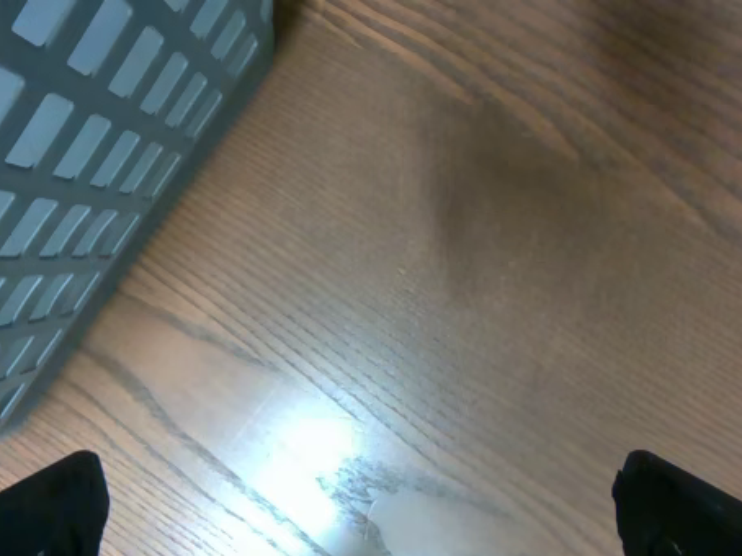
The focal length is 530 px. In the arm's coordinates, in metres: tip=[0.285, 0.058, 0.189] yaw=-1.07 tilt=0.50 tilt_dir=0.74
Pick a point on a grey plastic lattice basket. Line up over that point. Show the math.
Grey plastic lattice basket: pixel (30, 115)
Where the gripper would land: (399, 367)
Error right in the image ≈ -0.108 m
Error up in the image ≈ 0.090 m
Image right, in the arm's axes = (cos(yaw), sin(yaw)) = (cos(-1.07), sin(-1.07)) = (0.480, -0.877)
Image up, in the arm's axes = (-sin(yaw), cos(yaw)) = (0.877, 0.480)
Move = error right × image right + error up × image up = -0.108 × (0.480, -0.877) + 0.090 × (0.877, 0.480) = (0.027, 0.138) m
Target = tip + move = (0.285, 0.058) + (0.027, 0.138) = (0.312, 0.196) m
Length of the move = √(0.027² + 0.138²) = 0.141 m
Lined up to begin with (within 0.02 m)? 0.141 ≥ 0.02, so no
